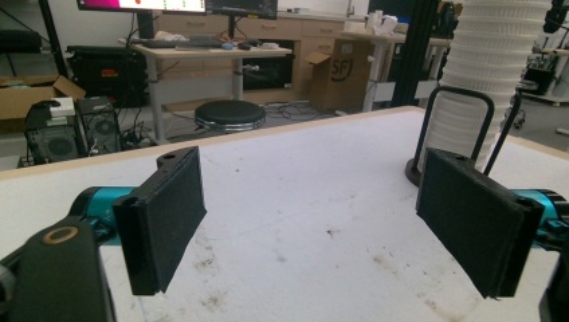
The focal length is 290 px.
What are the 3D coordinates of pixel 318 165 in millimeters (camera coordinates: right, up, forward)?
(50, -9, 412)

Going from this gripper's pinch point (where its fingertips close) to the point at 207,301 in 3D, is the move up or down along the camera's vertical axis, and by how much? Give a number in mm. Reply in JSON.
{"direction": "down", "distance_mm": 94}

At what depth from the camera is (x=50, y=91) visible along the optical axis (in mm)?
1943

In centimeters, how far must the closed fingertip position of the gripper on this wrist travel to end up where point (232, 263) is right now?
15.9

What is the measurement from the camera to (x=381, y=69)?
229.8cm

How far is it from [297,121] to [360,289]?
2.241 m

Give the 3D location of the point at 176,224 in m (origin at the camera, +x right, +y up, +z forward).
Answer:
(-0.029, -0.018, 0.079)

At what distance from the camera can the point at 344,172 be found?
0.400 metres

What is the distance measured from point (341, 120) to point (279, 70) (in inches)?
89.37

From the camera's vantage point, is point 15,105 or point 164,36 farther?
point 15,105

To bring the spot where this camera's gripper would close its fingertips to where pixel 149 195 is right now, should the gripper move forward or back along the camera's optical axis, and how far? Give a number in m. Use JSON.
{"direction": "back", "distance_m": 0.045}

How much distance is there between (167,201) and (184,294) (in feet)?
0.545

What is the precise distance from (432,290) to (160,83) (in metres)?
1.802

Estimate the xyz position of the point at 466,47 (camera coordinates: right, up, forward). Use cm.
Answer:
(19.8, 12.1, 31.3)

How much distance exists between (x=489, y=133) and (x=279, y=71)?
8.429 ft

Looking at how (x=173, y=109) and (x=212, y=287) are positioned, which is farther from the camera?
(x=173, y=109)

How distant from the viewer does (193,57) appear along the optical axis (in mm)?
1310

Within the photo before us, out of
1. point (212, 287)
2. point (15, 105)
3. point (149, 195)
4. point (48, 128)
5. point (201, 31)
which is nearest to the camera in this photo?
point (149, 195)

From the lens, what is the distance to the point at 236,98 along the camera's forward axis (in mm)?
2000

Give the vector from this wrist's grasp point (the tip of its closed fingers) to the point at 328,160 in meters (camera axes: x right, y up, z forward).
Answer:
(0.055, 0.005, 0.320)

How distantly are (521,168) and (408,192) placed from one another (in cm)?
24.1

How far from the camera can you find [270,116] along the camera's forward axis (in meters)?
2.528

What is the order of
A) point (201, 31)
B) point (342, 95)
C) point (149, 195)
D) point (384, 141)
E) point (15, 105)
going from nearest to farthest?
1. point (149, 195)
2. point (384, 141)
3. point (15, 105)
4. point (201, 31)
5. point (342, 95)

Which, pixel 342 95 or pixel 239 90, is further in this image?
pixel 342 95

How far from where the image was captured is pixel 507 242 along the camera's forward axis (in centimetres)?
6.4

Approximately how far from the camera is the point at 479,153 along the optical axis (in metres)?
0.337

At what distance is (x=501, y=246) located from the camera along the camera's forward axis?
0.066m
